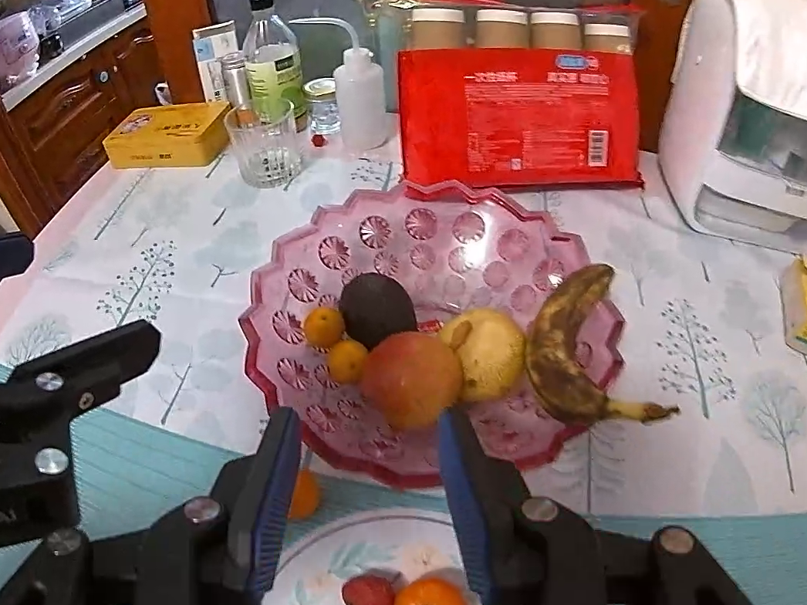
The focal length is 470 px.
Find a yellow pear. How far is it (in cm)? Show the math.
Location: (485, 351)
Edge pixels: (472, 309), (502, 397)
Size in the image = sqrt((502 - 472)**2 + (397 - 309)**2) = 93 px
True size ~ 6.5 cm
Distance = focal length * true size / size in the image = 470 * 6.5 / 93 = 32.8 cm
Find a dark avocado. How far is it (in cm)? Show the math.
Location: (379, 309)
Edge pixels: (344, 321), (407, 294)
Size in the image = sqrt((407 - 344)**2 + (321 - 294)**2) = 69 px
True size ~ 5.2 cm
Distance = focal length * true size / size in the image = 470 * 5.2 / 69 = 35.4 cm
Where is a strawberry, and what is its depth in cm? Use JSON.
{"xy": [368, 598], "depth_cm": 23.7}
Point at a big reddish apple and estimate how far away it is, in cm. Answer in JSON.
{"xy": [412, 379], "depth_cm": 28.6}
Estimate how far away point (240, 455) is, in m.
0.33
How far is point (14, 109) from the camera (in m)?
1.00
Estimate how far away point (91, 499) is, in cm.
30.7
